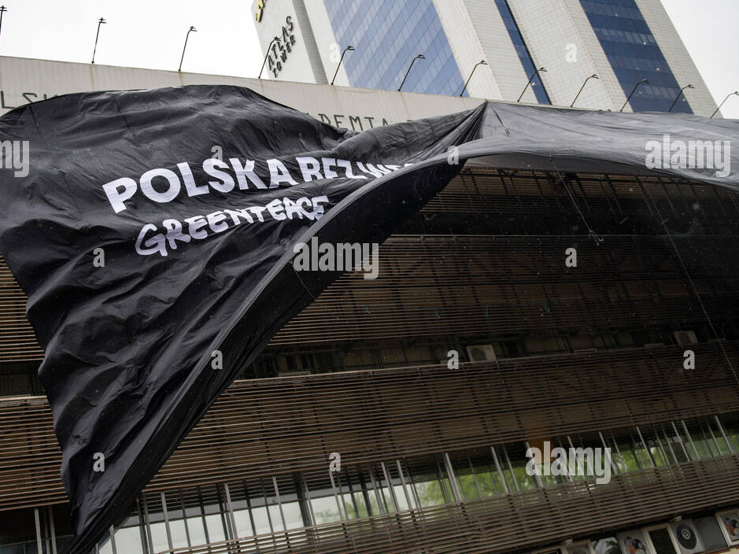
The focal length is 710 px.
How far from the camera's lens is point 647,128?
46.1 ft

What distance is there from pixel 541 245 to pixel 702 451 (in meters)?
6.11

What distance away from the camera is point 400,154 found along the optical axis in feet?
36.1

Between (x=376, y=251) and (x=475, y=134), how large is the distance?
4072 millimetres

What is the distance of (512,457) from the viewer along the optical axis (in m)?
15.0

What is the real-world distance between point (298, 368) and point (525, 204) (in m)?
7.95

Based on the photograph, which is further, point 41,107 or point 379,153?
point 379,153

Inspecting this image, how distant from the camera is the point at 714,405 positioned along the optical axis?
17358 mm

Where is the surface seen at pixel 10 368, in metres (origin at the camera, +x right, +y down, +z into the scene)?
(-6.25, 1.60, 12.01)

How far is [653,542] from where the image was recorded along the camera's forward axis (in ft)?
49.3

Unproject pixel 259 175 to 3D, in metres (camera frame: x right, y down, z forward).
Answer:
(-1.44, -1.33, 9.23)

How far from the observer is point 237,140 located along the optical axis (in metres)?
9.53

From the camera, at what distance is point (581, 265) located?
1829 cm

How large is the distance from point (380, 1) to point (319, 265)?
198 ft

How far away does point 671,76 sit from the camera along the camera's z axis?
200 feet

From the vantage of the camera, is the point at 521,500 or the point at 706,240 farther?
the point at 706,240

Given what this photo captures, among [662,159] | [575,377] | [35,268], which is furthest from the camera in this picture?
[575,377]

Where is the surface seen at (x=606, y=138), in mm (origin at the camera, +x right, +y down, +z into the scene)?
(4289, -2516, 13130)

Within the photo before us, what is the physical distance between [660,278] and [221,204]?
14.2 m

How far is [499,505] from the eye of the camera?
1387 centimetres

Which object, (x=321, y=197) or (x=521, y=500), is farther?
(x=521, y=500)

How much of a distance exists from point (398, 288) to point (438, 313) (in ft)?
3.53

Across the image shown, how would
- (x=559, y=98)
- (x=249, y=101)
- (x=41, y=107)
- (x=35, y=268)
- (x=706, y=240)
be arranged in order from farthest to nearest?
(x=559, y=98), (x=706, y=240), (x=249, y=101), (x=41, y=107), (x=35, y=268)
